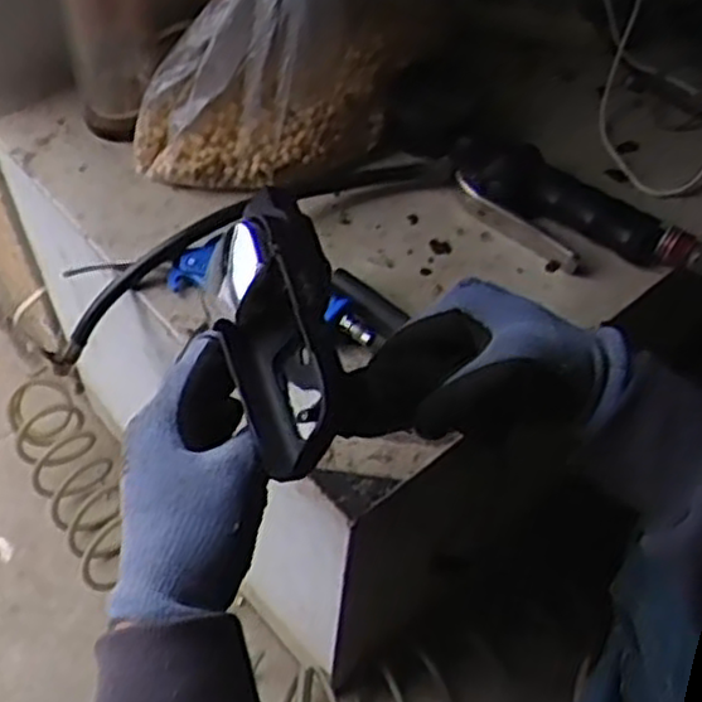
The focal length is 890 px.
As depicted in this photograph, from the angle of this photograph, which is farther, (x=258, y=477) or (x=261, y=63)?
(x=261, y=63)

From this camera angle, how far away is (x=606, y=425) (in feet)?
1.535

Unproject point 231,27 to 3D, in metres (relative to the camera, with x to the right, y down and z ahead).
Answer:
(-0.081, -0.219, 0.611)

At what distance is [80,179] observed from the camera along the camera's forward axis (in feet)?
2.222

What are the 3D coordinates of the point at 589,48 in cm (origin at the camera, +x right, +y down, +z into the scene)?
(19.7, -25.1, 75.5)

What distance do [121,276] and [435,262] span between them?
8.83 inches

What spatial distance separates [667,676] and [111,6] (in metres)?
0.580

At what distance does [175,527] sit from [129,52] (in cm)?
43.0

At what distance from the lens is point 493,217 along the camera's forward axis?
2.166 feet

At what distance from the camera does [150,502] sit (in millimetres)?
376

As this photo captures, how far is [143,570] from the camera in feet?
1.202

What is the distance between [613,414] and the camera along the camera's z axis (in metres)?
0.464

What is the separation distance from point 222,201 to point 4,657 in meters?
0.555

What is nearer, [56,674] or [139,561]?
[139,561]

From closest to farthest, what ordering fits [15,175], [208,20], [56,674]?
1. [208,20]
2. [15,175]
3. [56,674]

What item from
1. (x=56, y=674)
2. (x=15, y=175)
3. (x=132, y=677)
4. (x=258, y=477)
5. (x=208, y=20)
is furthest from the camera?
(x=56, y=674)

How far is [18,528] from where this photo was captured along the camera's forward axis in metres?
0.965

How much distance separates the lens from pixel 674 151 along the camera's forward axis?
71.5 cm

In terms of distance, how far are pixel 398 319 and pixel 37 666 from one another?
0.573 meters

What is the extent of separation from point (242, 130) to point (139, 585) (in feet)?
1.329

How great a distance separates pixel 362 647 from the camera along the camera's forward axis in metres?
0.839

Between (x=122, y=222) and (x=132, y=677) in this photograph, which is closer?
(x=132, y=677)

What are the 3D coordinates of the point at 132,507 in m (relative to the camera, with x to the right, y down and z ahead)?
(-0.094, 0.068, 0.381)
